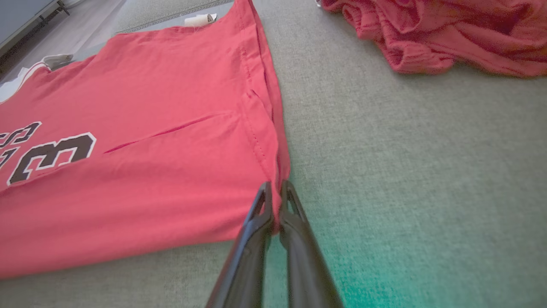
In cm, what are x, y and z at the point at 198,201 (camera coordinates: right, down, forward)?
(-4.2, 1.7, 11.7)

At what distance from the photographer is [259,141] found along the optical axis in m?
0.126

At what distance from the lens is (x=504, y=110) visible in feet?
0.398

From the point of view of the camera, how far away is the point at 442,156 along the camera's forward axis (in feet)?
0.371

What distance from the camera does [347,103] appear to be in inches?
5.49

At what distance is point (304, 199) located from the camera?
0.373 ft

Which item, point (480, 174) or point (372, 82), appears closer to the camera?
point (480, 174)

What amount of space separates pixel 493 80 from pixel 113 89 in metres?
0.297

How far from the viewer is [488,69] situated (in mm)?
131

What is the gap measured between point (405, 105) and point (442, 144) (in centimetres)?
3.3

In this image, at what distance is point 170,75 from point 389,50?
0.174 m

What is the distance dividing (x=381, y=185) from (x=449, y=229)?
0.117ft

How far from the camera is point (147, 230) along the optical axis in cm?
11.5

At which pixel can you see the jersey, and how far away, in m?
(149, 171), 0.132 m

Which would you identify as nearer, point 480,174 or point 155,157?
point 480,174

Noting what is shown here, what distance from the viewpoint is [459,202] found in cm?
10.1

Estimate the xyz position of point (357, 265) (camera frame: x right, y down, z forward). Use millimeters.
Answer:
(38, 44, 96)
